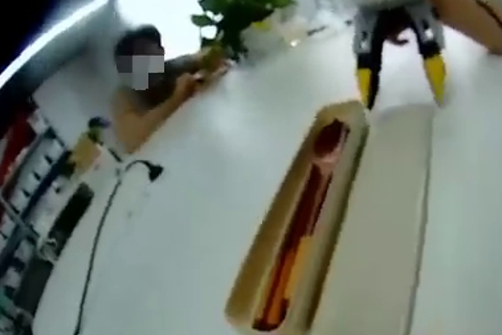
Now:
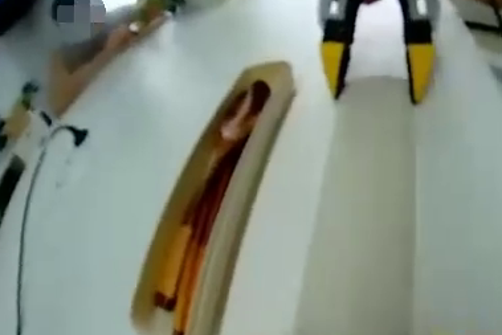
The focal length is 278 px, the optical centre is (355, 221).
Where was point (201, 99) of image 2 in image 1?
[270, 142]
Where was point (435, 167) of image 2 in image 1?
[478, 199]
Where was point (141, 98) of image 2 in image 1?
[213, 138]
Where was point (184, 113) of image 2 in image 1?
[255, 153]
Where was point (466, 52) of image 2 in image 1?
out of view
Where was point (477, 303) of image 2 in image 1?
out of view
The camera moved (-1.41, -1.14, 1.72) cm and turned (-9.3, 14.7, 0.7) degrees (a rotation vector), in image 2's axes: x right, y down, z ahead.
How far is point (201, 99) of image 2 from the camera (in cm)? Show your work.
Same point in image 1: (270, 142)
Lens distortion: too large to triangulate
Estimated depth ≈ 24.6 cm
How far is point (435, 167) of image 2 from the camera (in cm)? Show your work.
Same point in image 1: (478, 199)
Lens distortion: too large to triangulate
Estimated depth ≈ 17.2 cm
